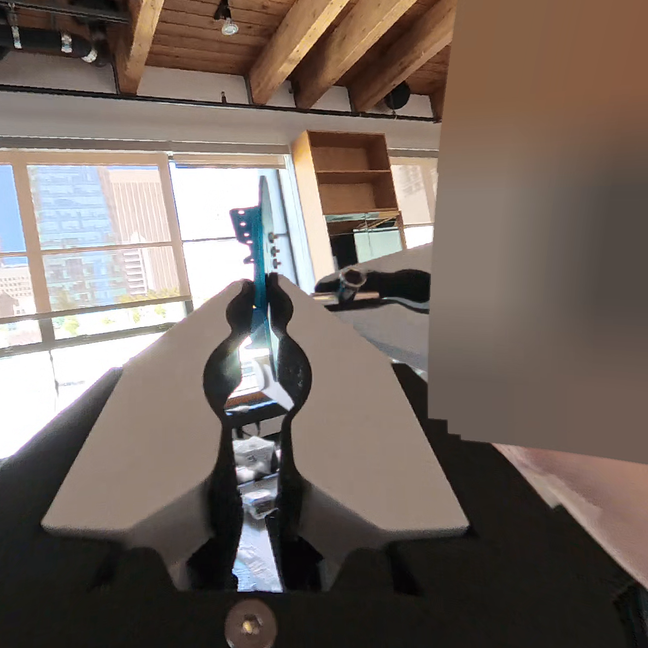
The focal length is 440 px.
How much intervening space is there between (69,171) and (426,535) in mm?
4282

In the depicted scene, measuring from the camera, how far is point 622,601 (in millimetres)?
1108

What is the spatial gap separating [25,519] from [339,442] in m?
0.051

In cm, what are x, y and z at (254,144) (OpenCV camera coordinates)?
(-68.9, -171.6, 414.7)

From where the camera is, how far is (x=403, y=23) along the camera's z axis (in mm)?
3986

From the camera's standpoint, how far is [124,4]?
2.931 meters

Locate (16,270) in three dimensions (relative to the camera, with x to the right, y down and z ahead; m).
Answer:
(-2.467, -0.426, 3.223)

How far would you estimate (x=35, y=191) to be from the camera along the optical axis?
10.944 ft

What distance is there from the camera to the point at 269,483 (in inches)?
35.30

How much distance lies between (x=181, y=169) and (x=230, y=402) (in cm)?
300.9

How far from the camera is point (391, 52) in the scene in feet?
14.004

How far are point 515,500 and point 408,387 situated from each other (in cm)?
2.7

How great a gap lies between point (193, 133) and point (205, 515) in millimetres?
4296

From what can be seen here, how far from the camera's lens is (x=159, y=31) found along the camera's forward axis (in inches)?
129.01

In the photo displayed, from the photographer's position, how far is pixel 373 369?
96 millimetres

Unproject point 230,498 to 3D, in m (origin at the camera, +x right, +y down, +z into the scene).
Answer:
(-0.017, 0.031, 0.077)

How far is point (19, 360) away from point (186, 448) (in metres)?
3.940

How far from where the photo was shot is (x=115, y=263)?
3.652 m
